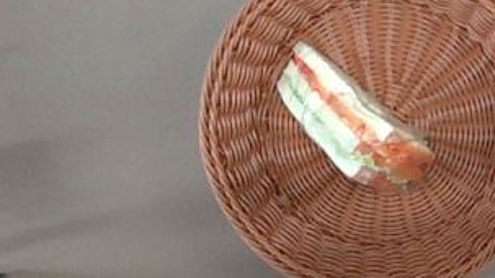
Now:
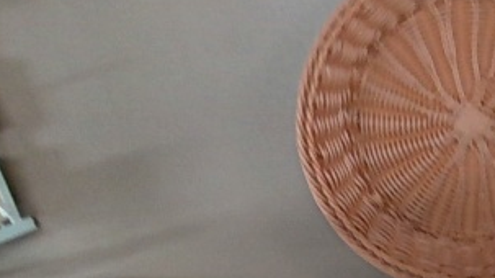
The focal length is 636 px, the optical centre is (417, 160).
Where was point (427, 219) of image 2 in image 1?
[335, 223]
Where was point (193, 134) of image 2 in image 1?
[94, 125]
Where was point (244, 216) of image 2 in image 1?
[146, 212]
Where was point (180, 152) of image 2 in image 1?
[79, 143]
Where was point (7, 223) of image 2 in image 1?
out of view
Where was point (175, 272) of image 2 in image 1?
[72, 267]
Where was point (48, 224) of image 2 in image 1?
out of view
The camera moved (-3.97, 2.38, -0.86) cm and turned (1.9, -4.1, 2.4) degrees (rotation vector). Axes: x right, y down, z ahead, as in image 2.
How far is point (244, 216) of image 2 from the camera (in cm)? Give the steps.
Match in image 1: (146, 212)
Lens distortion: small
With the camera's turn undone = (146, 212) rotated by (-1.9, 4.1, -2.4) degrees = (200, 242)
Parallax in x = 200 - 244 = -44 px
Pixels from centre = 200 - 417 = -217 px
Depth = (focal length * move right - pixels from centre * move ahead) / parallax = (636 * (-3.97) - (-217) * (-0.86)) / (-44) = (-2524.92 - 186.62) / (-44) = -2711.54 / (-44) = 61.6 cm
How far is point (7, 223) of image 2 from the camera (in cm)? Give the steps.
Match in image 1: out of view, so can't triangulate
Depth by eye ≈ 60.0 cm
